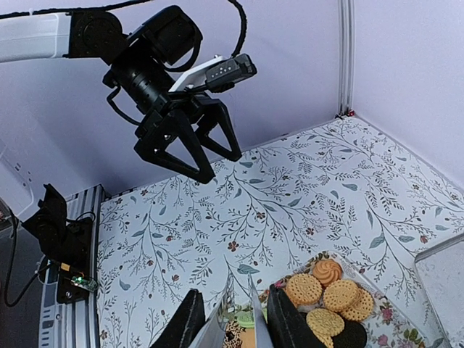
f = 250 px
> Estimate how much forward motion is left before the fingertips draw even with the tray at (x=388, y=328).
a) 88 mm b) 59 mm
b
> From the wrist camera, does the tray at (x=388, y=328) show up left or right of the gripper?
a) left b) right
b
